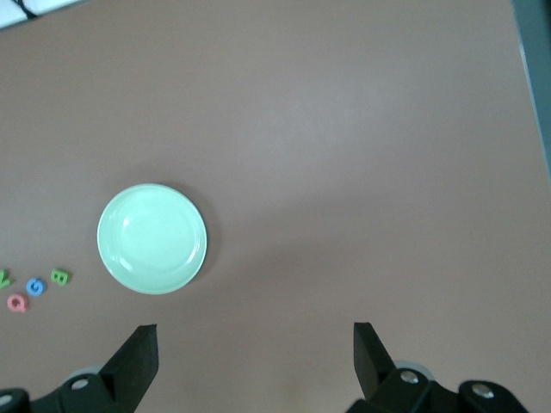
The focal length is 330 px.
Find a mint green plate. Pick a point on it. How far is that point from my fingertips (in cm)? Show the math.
Where the fingertips would meet: pixel (255, 329), depth ≈ 16.4 cm
Mint green plate: pixel (151, 232), depth ≈ 61.4 cm
Forward = object depth − fingertip depth = 61.4 − 16.4 = 45.0 cm
Right of the fingertips ≈ -22.1 cm
Down from the fingertips ≈ -1.4 cm
Total distance = √(forward² + right² + down²) = √(45.0² + (-22.1)² + (-1.4)²) = 50.2 cm
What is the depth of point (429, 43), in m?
0.57
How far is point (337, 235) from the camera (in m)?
0.61
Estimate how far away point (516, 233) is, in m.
0.60
